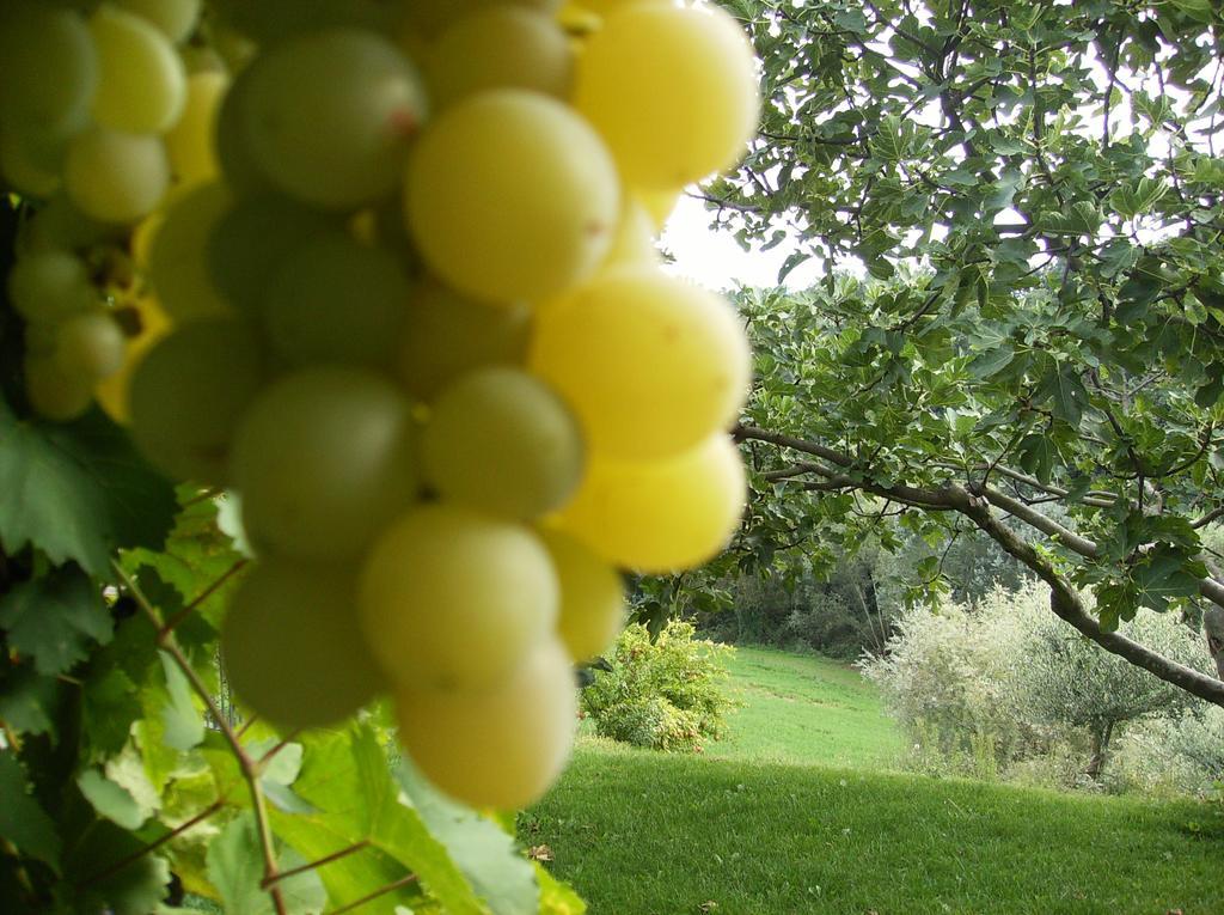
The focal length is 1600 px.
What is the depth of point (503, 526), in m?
0.13
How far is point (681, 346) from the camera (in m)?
0.13
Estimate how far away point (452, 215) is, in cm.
13.2
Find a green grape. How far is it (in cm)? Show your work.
Pixel: (644, 360)
Edges: (537, 334), (747, 390)
Size in pixels = sqrt((747 - 537)**2 + (390 - 334)**2) = 217 px
Physical size ~ 1.8 cm
Depth = focal length * physical size / size in pixels = 1600 * 1.8 / 217 = 13.3 cm
